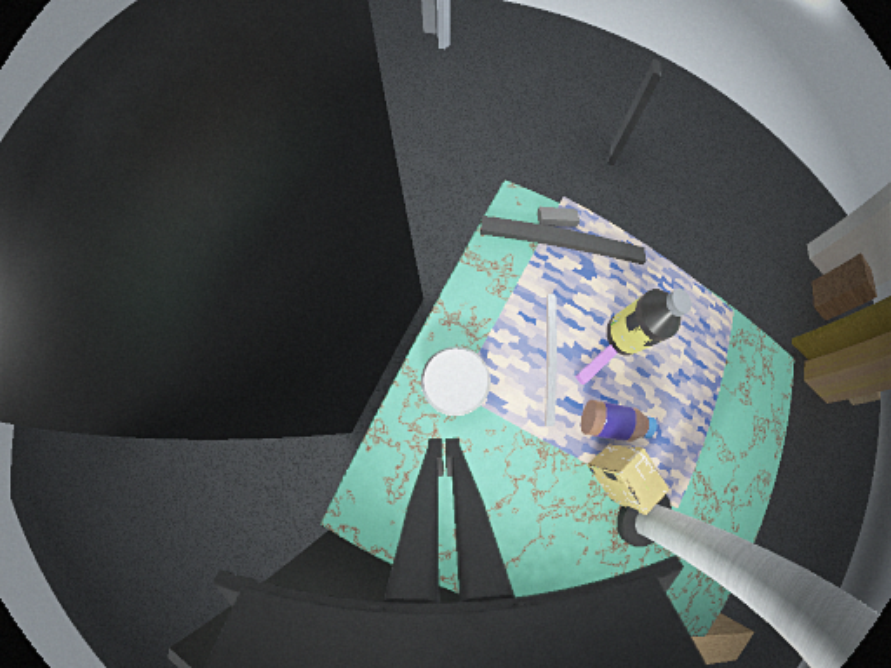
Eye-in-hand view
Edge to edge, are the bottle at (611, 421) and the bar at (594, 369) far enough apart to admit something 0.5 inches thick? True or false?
true
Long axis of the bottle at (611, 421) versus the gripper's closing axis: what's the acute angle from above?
15 deg
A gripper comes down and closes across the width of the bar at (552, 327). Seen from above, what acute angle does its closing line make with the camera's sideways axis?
7 deg
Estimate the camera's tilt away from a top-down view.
16 deg
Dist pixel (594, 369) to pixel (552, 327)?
3.2 inches
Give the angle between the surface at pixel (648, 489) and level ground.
0 deg
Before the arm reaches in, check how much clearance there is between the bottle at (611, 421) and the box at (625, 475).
0.3 inches
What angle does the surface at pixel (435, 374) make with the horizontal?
1 deg
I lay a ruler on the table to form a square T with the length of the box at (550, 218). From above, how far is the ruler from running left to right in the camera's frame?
88 deg
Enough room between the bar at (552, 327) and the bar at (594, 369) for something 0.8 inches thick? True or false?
true
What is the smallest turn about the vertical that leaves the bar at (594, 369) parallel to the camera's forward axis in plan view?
56 deg
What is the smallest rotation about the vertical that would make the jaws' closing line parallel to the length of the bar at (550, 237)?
10 deg
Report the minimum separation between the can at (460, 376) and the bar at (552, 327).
3.1 inches
